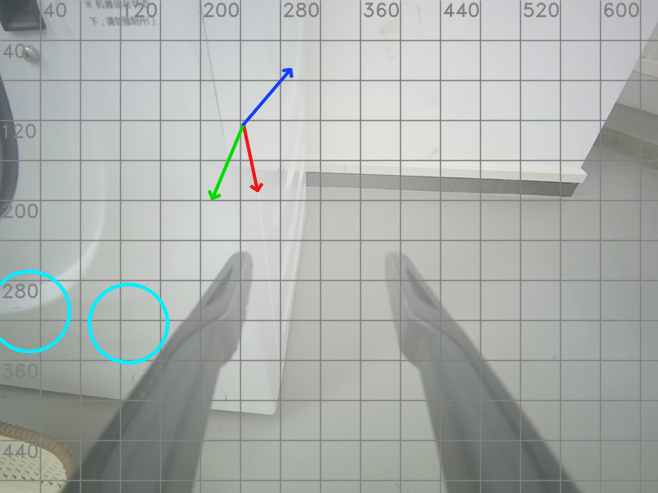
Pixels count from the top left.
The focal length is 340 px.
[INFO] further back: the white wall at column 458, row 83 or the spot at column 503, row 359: white wall at column 458, row 83
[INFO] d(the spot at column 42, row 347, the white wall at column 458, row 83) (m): 0.803
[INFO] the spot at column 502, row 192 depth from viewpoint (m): 0.859
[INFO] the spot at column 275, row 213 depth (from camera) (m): 0.345
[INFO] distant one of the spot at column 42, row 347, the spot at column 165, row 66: spot at column 42, row 347
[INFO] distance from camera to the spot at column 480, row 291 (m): 0.645
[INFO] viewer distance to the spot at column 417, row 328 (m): 0.084
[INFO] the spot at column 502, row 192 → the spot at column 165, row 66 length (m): 0.874
